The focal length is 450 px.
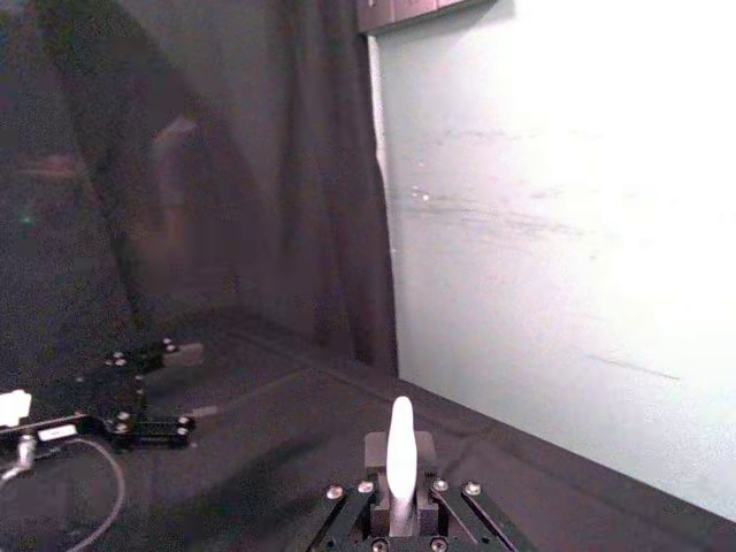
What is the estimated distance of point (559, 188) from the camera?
0.654 meters

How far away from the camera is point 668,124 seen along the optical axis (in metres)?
0.538

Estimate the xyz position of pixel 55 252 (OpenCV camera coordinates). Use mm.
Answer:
(-458, -36, 660)

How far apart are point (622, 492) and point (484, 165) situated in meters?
0.503

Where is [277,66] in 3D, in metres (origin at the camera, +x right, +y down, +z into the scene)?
(-0.151, -0.355, 0.760)

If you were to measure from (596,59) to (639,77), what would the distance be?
0.194 ft

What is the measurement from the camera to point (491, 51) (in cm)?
66.3

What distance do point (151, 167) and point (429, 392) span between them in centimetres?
54.0

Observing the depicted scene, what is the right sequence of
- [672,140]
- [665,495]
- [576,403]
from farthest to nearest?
1. [576,403]
2. [672,140]
3. [665,495]

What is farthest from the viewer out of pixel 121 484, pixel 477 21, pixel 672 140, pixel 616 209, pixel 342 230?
pixel 342 230

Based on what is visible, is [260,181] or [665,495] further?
[260,181]

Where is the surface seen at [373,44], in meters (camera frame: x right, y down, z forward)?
(0.010, -0.410, 0.793)

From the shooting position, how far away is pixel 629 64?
0.548 m

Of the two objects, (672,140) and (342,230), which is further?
(342,230)

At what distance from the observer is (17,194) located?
0.618 metres

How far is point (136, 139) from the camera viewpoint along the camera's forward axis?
2.237 ft

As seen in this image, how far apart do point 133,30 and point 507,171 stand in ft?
1.930

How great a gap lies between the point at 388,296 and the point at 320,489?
55.4cm

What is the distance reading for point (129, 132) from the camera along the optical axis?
26.57 inches

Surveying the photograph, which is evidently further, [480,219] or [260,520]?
[480,219]

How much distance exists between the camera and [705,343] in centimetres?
58.2

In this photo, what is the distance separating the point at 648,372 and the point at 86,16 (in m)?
0.927

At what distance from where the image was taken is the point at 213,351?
0.661 meters
